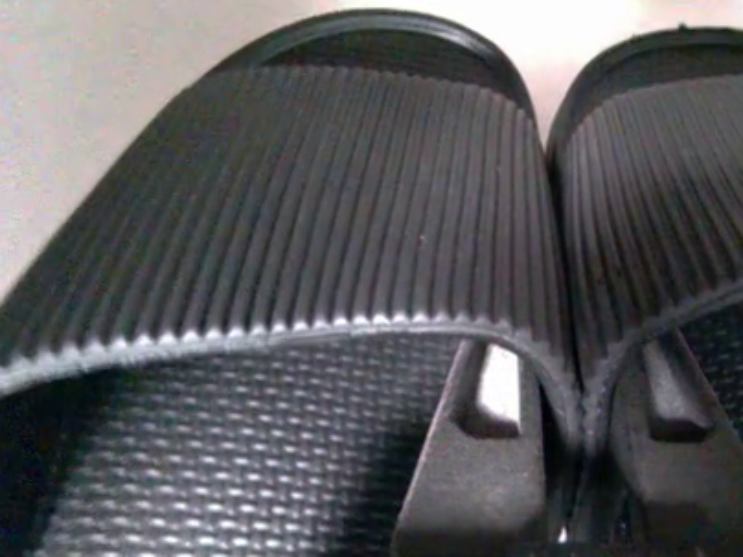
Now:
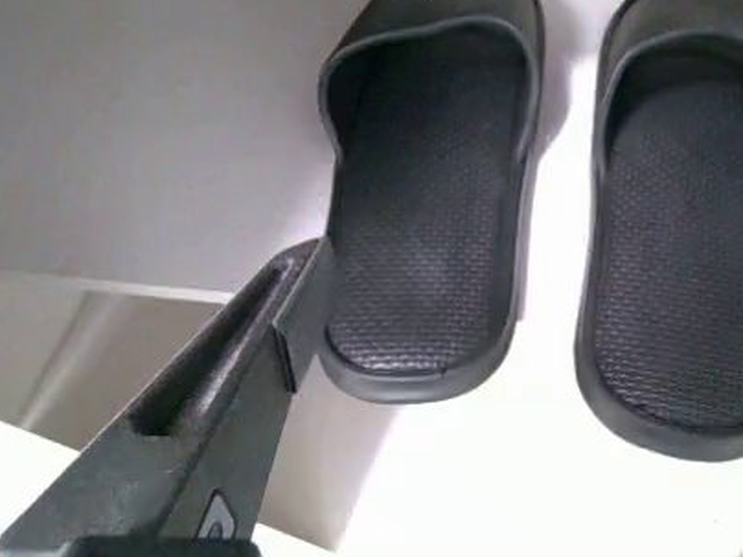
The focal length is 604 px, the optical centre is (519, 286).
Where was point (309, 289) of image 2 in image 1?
on the gripper
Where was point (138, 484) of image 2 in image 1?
on the gripper
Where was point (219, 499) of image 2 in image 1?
on the gripper
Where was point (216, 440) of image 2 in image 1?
on the gripper
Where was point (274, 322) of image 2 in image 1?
on the gripper
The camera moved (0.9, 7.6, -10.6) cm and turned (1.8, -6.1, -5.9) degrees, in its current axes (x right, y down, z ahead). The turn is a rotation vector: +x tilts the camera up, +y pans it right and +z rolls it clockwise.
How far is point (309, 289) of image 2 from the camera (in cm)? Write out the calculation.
Match in image 1: it moves with the camera, so can't triangulate
Depth by eye ≈ 11.1 cm
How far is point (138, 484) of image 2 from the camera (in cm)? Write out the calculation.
Match in image 1: it moves with the camera, so can't triangulate
Depth by eye ≈ 6.9 cm
